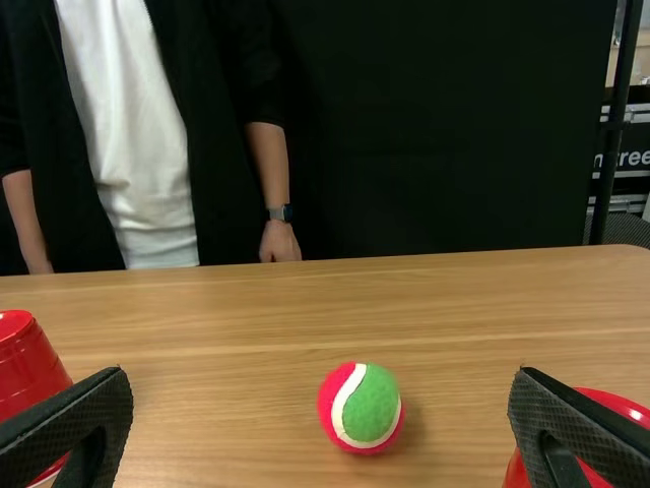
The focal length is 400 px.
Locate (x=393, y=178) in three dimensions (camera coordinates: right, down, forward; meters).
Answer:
(0.152, -0.137, 0.803)

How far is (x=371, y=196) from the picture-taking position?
81.2 centimetres

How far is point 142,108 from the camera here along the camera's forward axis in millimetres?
633

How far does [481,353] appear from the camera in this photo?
1.309ft

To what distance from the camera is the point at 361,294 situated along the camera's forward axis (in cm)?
53.3

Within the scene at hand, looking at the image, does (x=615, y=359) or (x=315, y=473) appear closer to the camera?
(x=315, y=473)

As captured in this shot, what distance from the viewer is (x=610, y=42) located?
0.728 metres

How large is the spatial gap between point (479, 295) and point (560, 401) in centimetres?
46.3

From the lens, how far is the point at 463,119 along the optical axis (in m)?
0.767

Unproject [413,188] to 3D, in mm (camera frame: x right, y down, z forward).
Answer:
(196, -118, 813)

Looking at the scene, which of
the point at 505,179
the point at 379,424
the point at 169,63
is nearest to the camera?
the point at 379,424

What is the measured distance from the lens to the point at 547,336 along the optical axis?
416 mm

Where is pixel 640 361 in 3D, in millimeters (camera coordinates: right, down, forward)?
(306, 110, 370)

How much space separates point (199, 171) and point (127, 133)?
5.14 inches

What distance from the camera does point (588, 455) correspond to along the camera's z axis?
0.221ft

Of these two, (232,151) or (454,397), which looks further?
(232,151)

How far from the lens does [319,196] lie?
0.806m

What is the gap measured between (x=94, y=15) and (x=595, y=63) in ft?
2.875

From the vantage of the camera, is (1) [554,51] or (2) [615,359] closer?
(2) [615,359]

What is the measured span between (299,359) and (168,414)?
0.134 m

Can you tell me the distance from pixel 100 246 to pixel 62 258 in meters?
0.081

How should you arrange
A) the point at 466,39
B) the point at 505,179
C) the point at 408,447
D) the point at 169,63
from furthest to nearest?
the point at 505,179, the point at 466,39, the point at 169,63, the point at 408,447

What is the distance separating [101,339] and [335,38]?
24.56 inches
